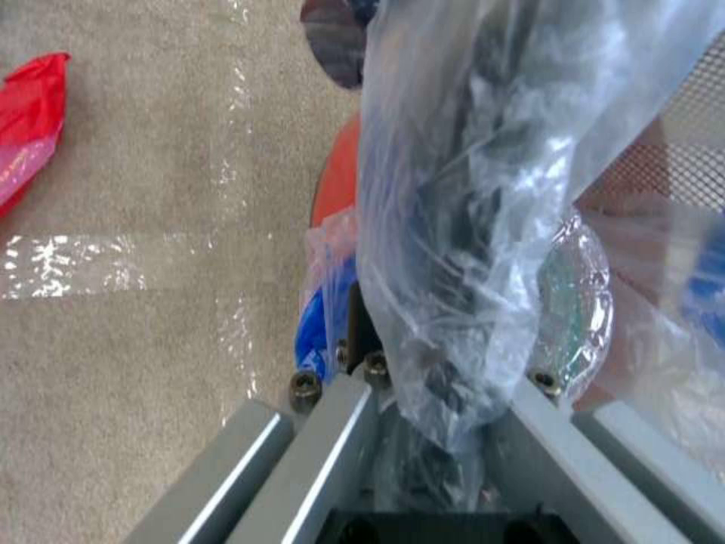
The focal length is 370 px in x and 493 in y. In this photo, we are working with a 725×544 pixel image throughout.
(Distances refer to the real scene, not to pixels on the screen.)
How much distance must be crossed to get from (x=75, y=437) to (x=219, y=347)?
0.453 ft

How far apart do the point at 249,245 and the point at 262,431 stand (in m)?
0.34

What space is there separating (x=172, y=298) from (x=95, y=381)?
87 millimetres

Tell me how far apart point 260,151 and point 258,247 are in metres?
0.08

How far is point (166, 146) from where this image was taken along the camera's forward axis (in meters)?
0.36

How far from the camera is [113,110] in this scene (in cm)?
34.7

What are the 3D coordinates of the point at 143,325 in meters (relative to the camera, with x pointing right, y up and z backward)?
(-0.214, -0.040, -0.357)

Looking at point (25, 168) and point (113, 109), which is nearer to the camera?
point (25, 168)

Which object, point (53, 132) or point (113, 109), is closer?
point (53, 132)

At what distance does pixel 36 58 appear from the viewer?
31.1cm

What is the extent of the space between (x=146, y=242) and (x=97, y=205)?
49mm

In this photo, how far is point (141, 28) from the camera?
1.165 feet

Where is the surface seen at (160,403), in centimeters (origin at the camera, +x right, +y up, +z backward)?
(-20.0, -9.9, -36.2)

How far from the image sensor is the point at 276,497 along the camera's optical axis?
64 mm

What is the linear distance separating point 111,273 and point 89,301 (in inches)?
1.02

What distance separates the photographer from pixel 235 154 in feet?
1.27

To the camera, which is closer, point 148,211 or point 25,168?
point 25,168

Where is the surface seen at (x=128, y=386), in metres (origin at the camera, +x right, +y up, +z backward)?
(-0.225, -0.084, -0.352)

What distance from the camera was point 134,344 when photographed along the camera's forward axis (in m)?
0.35

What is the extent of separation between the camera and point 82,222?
1.112ft

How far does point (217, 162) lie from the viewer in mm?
380
